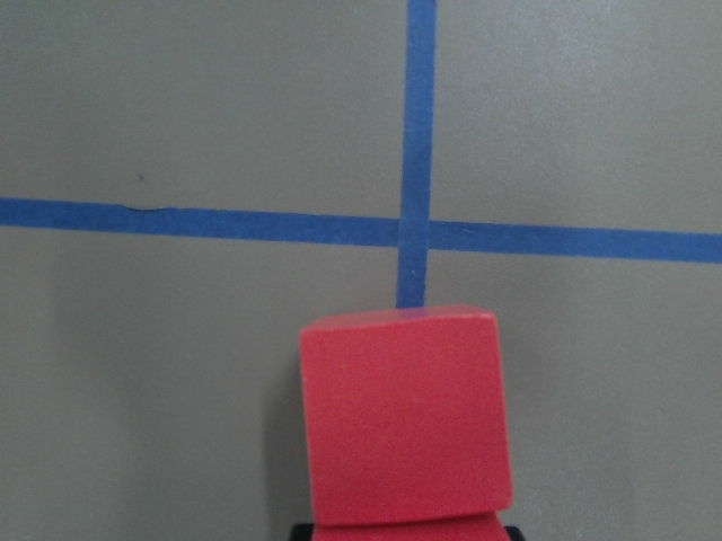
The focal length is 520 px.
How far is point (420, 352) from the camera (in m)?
0.132
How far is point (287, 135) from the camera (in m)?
0.182
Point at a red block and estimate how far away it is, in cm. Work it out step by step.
Position in the image: (404, 391)
Endpoints: (306, 424), (503, 407)
Span in the image = √((503 − 306)² + (424 − 407)²) = 198 px
True span ≈ 5.0 cm
Distance = focal length × true span ÷ span in the image = 520 × 5.0 ÷ 198 = 13.1 cm
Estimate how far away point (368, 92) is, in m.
0.181
